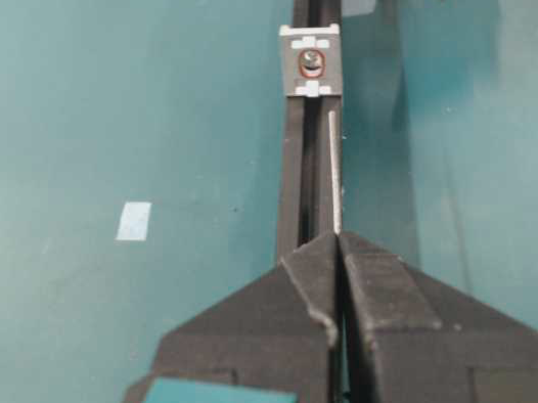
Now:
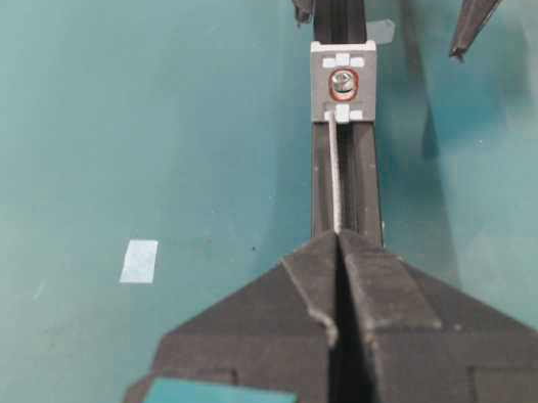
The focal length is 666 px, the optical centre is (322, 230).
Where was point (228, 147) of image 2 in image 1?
[214, 114]
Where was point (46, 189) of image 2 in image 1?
[49, 155]
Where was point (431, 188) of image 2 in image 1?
[399, 153]
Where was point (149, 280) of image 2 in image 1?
[143, 238]
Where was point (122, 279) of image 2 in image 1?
[118, 237]
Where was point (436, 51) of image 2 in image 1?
[412, 18]
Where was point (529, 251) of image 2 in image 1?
[484, 211]
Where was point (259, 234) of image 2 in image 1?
[241, 196]
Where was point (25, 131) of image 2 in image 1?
[28, 99]
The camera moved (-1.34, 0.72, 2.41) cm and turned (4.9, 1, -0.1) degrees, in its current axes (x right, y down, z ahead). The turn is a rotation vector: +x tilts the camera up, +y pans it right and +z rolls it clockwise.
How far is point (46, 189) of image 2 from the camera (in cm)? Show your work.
Match in image 1: (49, 155)
Lens distortion: small
With the camera's turn undone = (49, 155) rotated by (-4.9, -1, 0.1) degrees = (37, 211)
Parallax in y = 211 - 189 = 22 px
Pixels from centre = 211 - 230 = -19 px
Depth = (focal length * move down - pixels from centre * move ahead) / parallax = (666 * 0.72 - (-19) * 2.41) / 22 = (479.52 - (-45.79)) / 22 = 525.31 / 22 = 23.9 cm
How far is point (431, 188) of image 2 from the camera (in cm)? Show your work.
Match in image 1: (399, 153)
Lens distortion: small
With the camera's turn undone = (399, 153) rotated by (-4.9, -1, 0.1) degrees = (387, 211)
Parallax in x = 387 - 431 = -44 px
Pixels from centre = 387 - 322 = 65 px
Depth = (focal length * move right - pixels from centre * move ahead) / parallax = (666 * (-1.34) - 65 * 2.41) / (-44) = (-892.44 - 156.65) / (-44) = -1049.09 / (-44) = 23.8 cm
